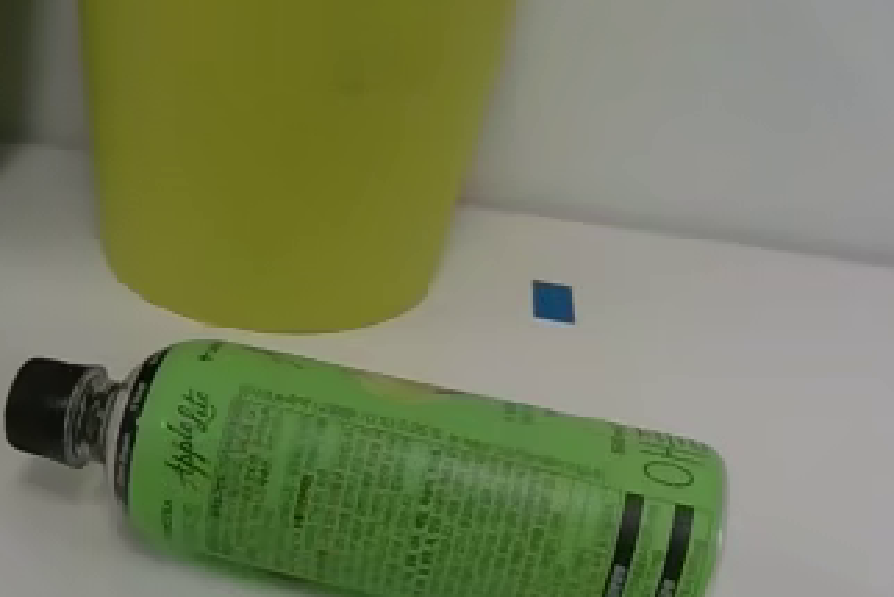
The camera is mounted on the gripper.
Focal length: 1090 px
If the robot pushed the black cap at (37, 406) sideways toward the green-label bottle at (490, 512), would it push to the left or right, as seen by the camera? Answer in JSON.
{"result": "right"}
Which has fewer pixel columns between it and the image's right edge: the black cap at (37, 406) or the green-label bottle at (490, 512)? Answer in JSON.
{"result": "the green-label bottle"}
